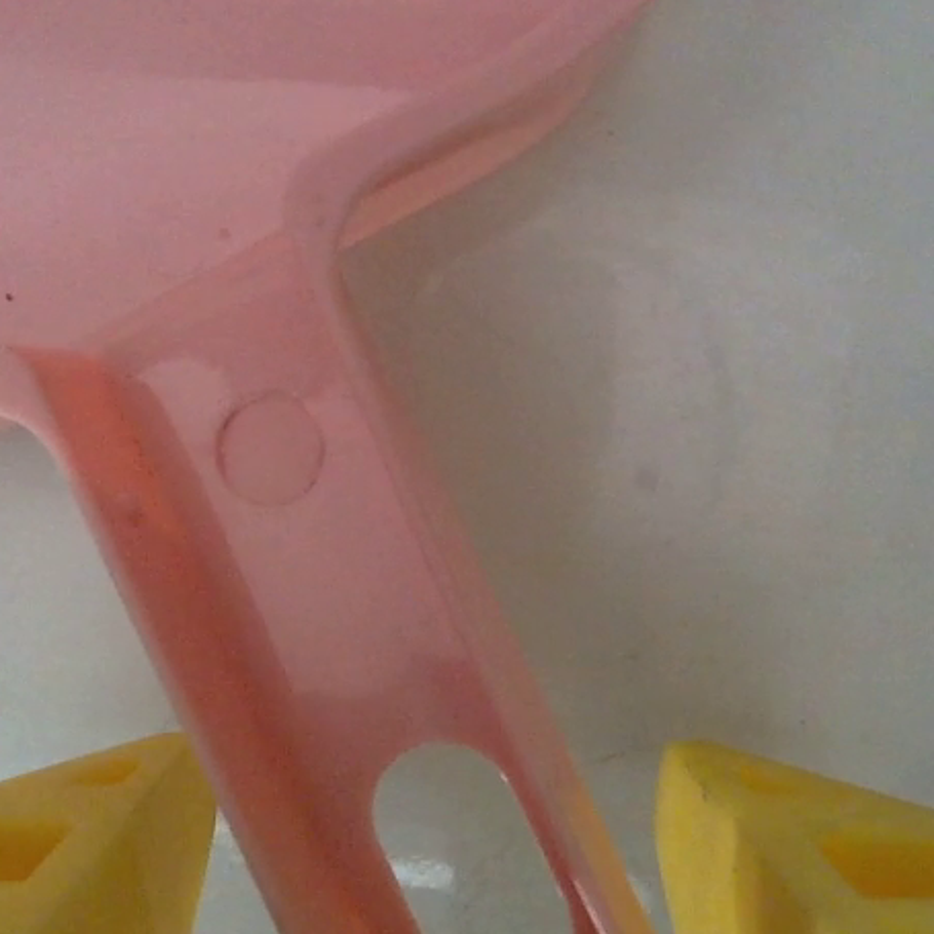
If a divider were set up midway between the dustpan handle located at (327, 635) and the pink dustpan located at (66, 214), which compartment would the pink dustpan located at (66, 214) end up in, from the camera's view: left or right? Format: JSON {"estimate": "left"}
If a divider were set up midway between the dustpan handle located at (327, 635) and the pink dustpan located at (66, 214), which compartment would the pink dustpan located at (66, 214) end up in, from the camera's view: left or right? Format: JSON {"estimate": "left"}
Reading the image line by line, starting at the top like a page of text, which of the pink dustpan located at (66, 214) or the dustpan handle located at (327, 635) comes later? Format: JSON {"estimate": "the dustpan handle"}
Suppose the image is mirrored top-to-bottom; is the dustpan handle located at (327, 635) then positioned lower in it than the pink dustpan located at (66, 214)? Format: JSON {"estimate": "no"}
